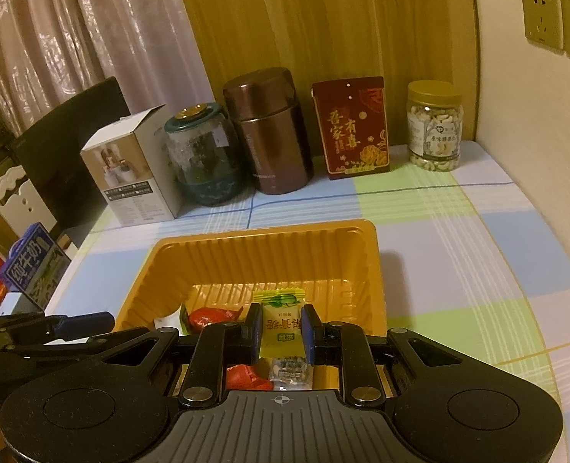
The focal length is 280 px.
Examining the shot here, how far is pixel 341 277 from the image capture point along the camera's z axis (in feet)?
1.05

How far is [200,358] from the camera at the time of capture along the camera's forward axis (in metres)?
0.07

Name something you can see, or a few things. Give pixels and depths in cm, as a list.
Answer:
- orange tray [266, 241]: 31.6 cm
- yellow candy packet [281, 324]: 13.4 cm

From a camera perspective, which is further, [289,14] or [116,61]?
[116,61]

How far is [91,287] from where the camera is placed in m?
0.41

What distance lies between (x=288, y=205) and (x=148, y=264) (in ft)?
0.75

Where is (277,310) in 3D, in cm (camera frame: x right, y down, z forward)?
(-0.4, 3.9, 13.7)

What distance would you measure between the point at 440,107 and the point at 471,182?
5.18 inches

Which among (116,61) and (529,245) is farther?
(116,61)

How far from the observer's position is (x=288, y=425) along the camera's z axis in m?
0.05

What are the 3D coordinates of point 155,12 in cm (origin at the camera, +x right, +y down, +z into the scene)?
(-59.5, -102.7, 94.7)

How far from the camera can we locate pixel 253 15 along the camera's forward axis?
37.0 cm

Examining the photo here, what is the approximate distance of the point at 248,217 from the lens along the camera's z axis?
0.46 meters

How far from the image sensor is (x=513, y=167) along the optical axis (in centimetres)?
37.6

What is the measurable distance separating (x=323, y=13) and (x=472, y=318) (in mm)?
478

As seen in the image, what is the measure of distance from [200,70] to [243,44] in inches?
37.02

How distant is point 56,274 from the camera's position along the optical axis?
2.368 ft
